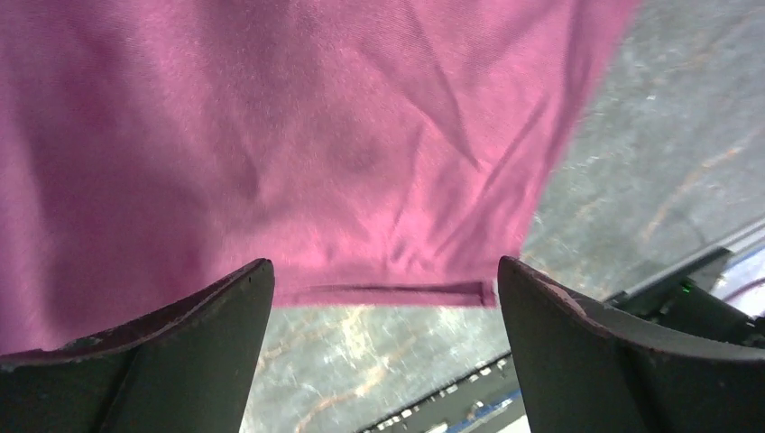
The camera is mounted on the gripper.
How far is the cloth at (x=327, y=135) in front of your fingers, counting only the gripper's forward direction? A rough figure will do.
Around 5 centimetres.
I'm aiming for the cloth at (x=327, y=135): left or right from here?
Left.
